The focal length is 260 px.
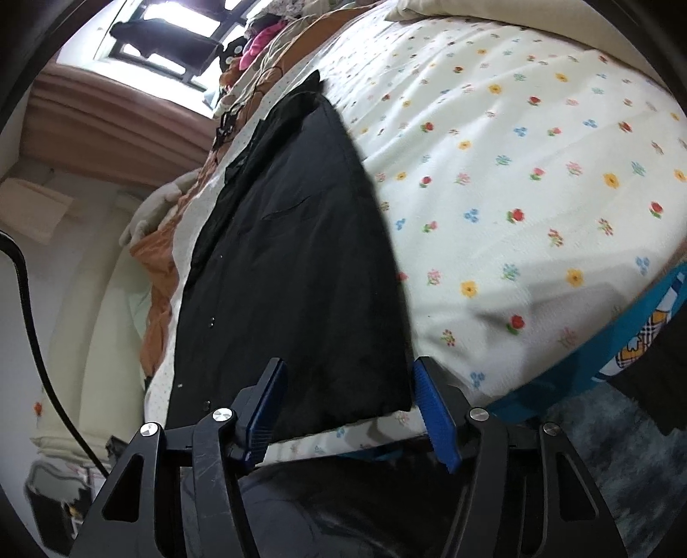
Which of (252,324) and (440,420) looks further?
(252,324)

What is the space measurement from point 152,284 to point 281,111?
48.91 inches

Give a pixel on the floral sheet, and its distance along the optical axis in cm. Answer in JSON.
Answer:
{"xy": [515, 171], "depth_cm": 8.2}

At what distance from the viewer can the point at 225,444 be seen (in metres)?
0.065

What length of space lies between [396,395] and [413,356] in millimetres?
18

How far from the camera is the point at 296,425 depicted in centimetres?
13.5

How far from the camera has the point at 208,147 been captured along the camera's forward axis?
136.5 cm

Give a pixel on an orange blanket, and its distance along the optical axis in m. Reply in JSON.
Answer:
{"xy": [158, 274], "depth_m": 0.993}

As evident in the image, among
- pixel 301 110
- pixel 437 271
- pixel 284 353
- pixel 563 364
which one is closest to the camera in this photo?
pixel 563 364

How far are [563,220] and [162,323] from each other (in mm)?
1144

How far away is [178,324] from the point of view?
49.0 cm

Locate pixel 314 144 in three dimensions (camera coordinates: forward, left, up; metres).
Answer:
(0.224, 0.032, 0.145)

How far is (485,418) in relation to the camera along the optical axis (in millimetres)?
67

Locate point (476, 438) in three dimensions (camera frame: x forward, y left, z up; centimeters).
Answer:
(6.3, -3.9, -4.3)

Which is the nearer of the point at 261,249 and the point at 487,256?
the point at 487,256

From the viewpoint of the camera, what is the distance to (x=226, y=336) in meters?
0.237

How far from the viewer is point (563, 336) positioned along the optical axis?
62 millimetres

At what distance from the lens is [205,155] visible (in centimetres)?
140.3

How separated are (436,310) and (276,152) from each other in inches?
14.23
